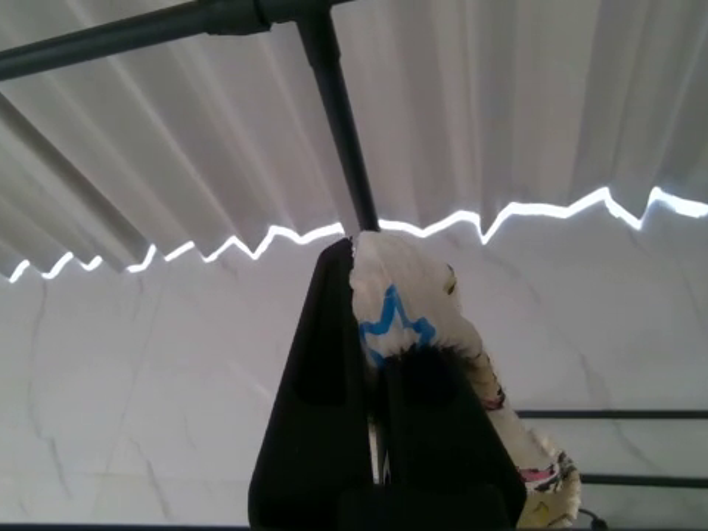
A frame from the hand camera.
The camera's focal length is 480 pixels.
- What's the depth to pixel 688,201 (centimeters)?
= 139.3
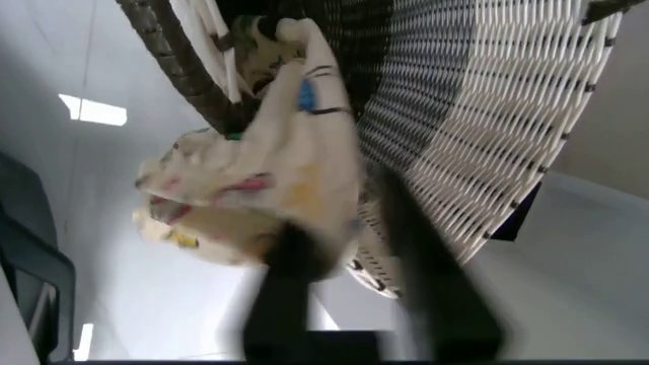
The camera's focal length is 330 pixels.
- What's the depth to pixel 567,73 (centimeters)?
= 30.0
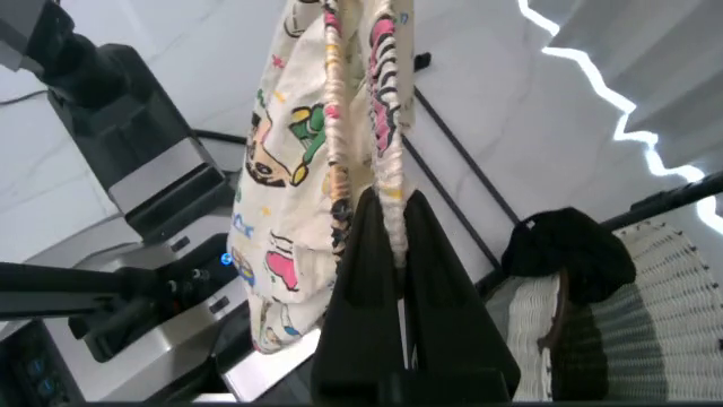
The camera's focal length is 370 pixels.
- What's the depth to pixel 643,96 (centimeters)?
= 119.1
